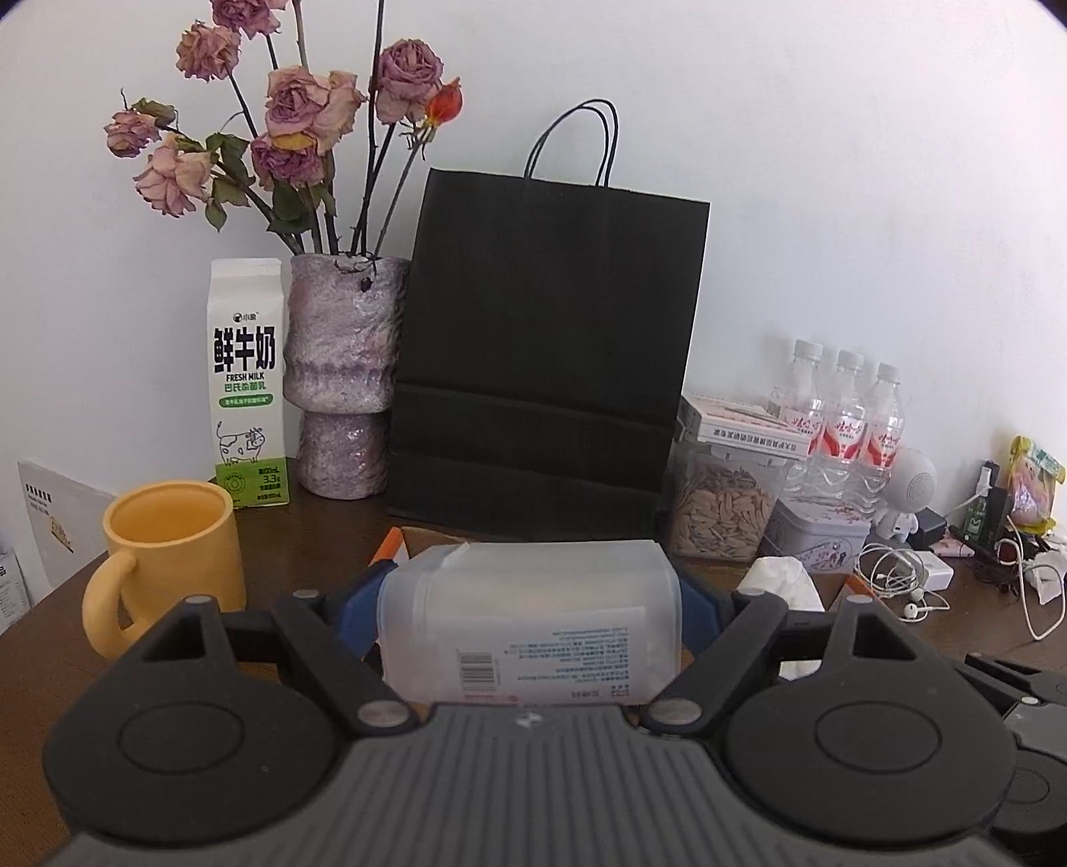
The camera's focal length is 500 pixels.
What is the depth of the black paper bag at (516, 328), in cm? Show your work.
Actual size: about 24.8 cm
Edge pixels: (406, 310), (686, 356)
Apparent size = sqrt((686 - 406)^2 + (356 - 310)^2) = 284 px
Depth = focal length * actual size / apparent size = 500 * 24.8 / 284 = 43.7 cm
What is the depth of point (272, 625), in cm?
8.5
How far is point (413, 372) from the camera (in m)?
0.436
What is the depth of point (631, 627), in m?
0.107
